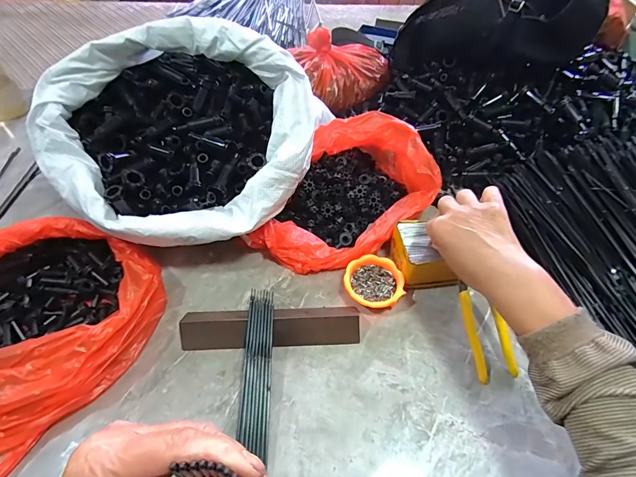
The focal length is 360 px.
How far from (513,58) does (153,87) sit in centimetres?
58.7

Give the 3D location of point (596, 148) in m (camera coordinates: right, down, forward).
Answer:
(0.431, -0.139, 0.550)

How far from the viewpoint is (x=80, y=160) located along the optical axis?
45.6 cm

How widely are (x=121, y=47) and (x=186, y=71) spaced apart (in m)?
0.085

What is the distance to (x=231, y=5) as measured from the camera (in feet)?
2.940

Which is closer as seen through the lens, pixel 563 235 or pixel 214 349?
pixel 214 349

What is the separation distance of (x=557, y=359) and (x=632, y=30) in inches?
38.57

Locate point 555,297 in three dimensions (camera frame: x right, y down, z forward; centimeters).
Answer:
(20.9, 5.2, 31.3)

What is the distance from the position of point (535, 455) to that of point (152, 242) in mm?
493

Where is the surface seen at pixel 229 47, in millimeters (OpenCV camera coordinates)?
(-124, -269, 502)

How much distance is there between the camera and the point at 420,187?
0.542 metres

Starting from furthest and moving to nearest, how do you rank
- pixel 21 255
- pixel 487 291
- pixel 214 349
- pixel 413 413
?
pixel 21 255 > pixel 214 349 > pixel 413 413 > pixel 487 291

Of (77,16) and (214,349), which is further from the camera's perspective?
(77,16)

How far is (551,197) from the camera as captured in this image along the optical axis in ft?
1.730

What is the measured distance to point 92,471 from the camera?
17.4 centimetres

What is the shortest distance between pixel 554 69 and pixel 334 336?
1.981 ft

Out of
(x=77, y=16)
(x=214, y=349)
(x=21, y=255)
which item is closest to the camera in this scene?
(x=214, y=349)

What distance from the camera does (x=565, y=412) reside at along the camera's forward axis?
11.10 inches

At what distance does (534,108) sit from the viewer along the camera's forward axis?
24.95 inches

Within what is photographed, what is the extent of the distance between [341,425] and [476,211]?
10.76 inches

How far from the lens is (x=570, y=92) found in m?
0.637

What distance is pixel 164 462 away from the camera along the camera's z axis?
17.5 cm

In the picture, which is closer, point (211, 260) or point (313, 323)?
point (313, 323)
